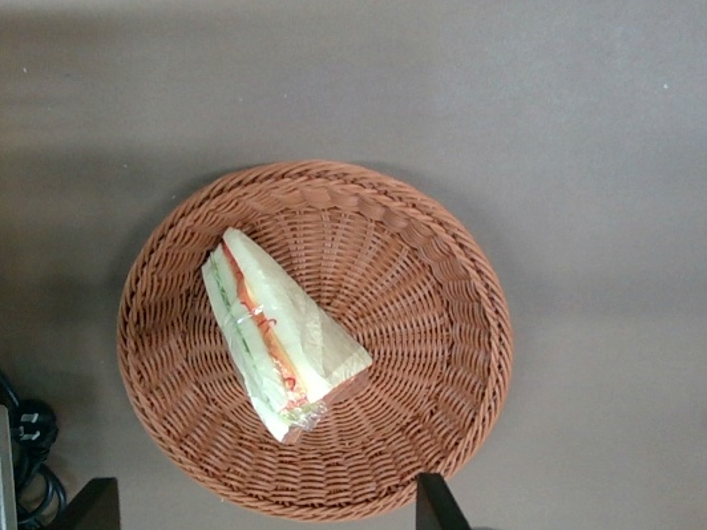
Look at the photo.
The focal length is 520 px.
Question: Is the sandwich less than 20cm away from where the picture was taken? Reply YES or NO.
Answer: NO

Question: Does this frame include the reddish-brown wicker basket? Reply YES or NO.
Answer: YES

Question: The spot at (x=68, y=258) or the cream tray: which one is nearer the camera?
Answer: Cream tray not visible

